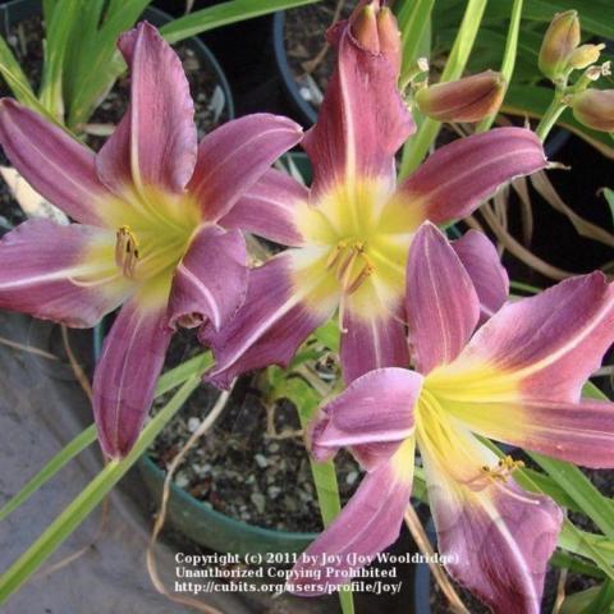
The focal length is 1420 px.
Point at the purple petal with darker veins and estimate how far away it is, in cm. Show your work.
Position in the image: (358, 118)
Endpoints: (347, 179), (369, 51)
Span in the image = sqrt((369 - 347)**2 + (179 - 51)**2) = 130 px
Physical span ~ 5.0 cm
Depth = focal length * physical span / span in the image = 1420 * 5.0 / 130 = 54.6 cm
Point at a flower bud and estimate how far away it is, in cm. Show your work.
Position in the image: (463, 97)
Endpoints: (418, 106), (504, 90)
Span in the image = sqrt((504 - 418)**2 + (106 - 90)**2) = 87 px
Physical span ~ 3.6 cm
Depth = focal length * physical span / span in the image = 1420 * 3.6 / 87 = 58.8 cm
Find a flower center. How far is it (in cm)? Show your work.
Position in the image: (151, 232)
Endpoints: (123, 276), (173, 195)
Span in the image = sqrt((173 - 123)**2 + (276 - 195)**2) = 95 px
Physical span ~ 4.0 cm
Depth = focal length * physical span / span in the image = 1420 * 4.0 / 95 = 59.8 cm
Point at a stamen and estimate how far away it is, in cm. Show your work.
Position in the image: (494, 473)
Endpoints: (466, 485), (522, 462)
Span in the image = sqrt((522 - 466)**2 + (485 - 462)**2) = 61 px
Physical span ~ 2.4 cm
Depth = focal length * physical span / span in the image = 1420 * 2.4 / 61 = 55.9 cm
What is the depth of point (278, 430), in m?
0.859
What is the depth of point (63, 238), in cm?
58.5
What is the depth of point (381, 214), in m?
0.587
